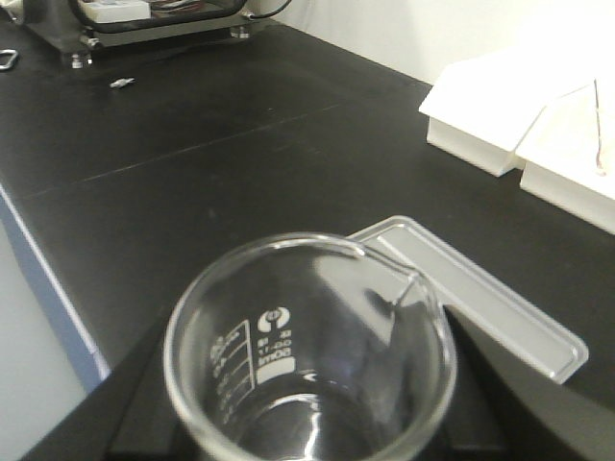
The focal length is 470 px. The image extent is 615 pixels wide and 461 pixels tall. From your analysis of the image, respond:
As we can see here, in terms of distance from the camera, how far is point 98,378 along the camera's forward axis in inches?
14.86

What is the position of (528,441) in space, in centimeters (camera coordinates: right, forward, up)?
(3.2, 7.1, -3.4)

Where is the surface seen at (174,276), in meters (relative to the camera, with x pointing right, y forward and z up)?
(-0.135, 0.479, -0.062)

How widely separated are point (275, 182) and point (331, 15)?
635mm

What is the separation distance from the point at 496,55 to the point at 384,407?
76.8 cm

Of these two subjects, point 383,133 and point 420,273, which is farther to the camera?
point 383,133

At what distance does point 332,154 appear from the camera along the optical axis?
705 mm

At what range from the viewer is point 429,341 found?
99mm

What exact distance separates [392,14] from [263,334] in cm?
97.7

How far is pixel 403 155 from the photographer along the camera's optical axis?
0.714 meters

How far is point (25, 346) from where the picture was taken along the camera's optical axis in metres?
1.138

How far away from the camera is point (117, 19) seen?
3.024 ft

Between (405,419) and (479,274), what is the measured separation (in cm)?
42.5

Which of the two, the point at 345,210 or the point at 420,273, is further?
the point at 345,210

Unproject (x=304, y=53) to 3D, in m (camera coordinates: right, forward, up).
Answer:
(-0.010, 1.084, 0.367)

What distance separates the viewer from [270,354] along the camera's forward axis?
4.68 inches

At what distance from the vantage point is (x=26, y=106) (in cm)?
77.1

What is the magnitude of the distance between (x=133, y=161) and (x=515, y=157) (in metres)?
0.523

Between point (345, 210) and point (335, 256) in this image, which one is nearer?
point (335, 256)

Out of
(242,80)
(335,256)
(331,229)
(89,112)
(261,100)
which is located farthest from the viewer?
(242,80)

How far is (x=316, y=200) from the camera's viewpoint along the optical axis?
1.975 feet

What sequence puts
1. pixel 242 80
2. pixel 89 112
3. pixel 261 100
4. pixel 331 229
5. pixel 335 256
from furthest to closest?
1. pixel 242 80
2. pixel 261 100
3. pixel 89 112
4. pixel 331 229
5. pixel 335 256

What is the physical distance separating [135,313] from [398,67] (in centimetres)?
78.0
